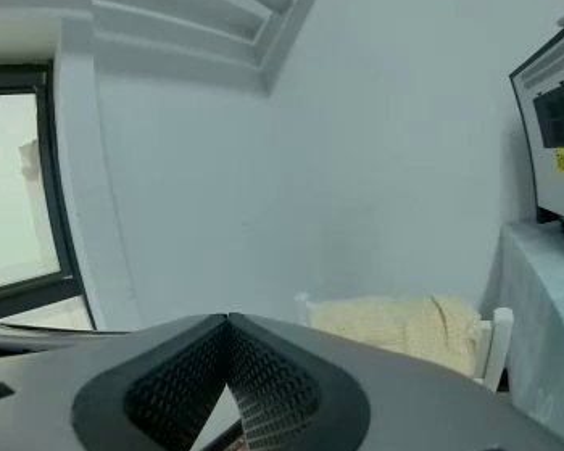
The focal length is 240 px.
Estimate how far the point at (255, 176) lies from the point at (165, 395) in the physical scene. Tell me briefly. Estimated: 1100 mm.
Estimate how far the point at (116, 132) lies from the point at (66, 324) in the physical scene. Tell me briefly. Estimated: 754 mm.
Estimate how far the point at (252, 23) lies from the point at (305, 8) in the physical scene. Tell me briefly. Estimated: 342 mm.
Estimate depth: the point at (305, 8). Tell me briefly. 985 mm, roughly.
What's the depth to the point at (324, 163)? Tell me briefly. Maybe 1184 mm.
